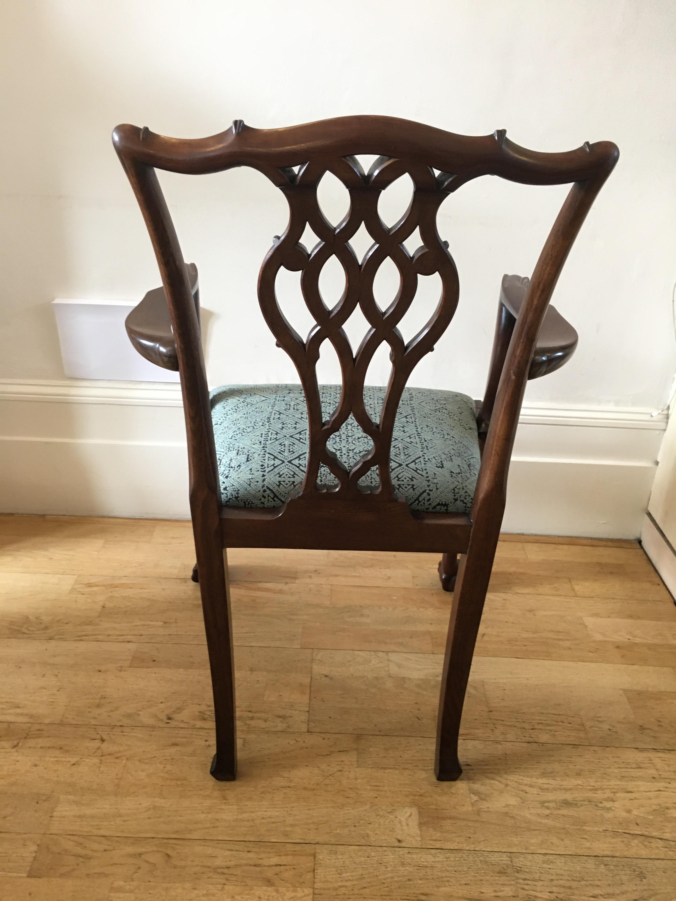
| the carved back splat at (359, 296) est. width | 0.3 meters |
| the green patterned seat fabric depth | 1.6 meters |
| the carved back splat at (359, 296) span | 0.4 meters |
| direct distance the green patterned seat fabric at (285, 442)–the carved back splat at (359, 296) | 0.3 meters |
